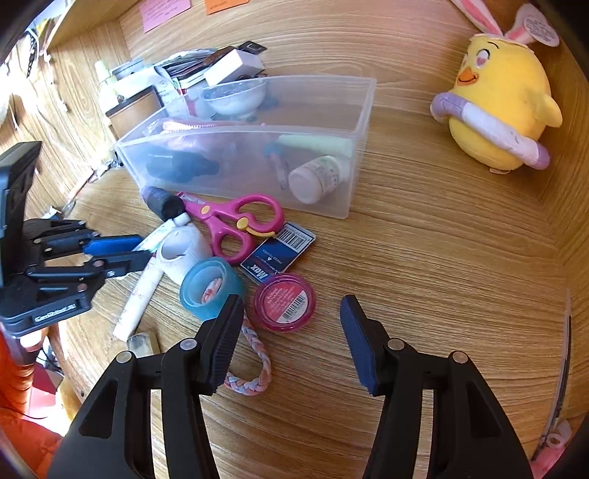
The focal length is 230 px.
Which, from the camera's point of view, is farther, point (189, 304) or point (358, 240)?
point (358, 240)

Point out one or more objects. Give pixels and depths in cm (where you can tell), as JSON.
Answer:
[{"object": "clear plastic bin", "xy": [353, 147]}, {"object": "teal tape roll", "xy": [211, 287], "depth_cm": 13.4}, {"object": "yellow plush chick", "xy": [500, 110]}, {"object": "braided hair tie", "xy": [265, 372]}, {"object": "round pink jar", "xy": [285, 302], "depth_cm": 12.5}]

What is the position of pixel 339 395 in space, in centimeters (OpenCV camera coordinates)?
(2.6, 7.9, 9.8)

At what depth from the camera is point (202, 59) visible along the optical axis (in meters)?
0.262

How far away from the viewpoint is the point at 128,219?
0.711 ft

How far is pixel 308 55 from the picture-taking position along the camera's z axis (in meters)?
0.269

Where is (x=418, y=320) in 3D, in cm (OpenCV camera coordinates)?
(7.7, 4.5, 11.5)

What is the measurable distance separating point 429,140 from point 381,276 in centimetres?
21.7

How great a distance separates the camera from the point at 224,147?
5.87 inches

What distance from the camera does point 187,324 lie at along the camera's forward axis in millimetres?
134

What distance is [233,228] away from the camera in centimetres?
16.6

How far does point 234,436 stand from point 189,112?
0.367 metres

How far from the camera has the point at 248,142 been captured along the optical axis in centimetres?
13.8

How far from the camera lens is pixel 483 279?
0.390ft

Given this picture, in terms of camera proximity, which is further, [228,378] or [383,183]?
[383,183]

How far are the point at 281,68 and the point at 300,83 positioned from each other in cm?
13.7

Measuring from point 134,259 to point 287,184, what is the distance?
5.34 inches

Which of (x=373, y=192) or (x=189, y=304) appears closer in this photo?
(x=189, y=304)
